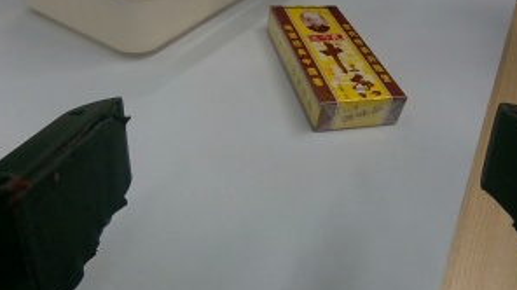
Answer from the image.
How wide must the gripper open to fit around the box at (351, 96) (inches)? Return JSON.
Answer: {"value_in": 2.4}
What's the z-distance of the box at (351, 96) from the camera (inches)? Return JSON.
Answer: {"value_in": 8.9}
